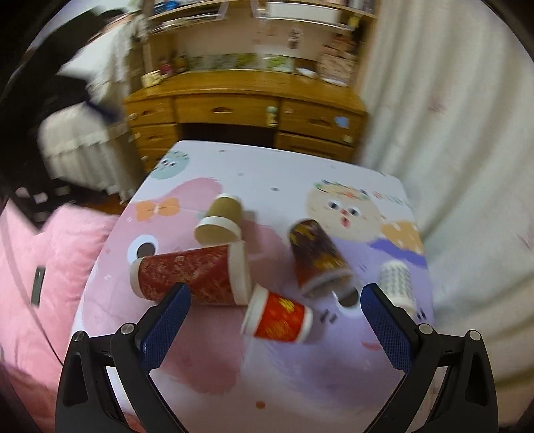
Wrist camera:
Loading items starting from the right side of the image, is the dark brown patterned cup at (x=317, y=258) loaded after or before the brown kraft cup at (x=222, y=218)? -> before
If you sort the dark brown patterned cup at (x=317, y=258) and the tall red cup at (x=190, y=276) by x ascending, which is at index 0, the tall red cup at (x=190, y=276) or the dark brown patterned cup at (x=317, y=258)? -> the tall red cup
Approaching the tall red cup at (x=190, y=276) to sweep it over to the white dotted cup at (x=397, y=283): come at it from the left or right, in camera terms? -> left
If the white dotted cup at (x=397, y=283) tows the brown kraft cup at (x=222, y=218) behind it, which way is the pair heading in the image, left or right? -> right
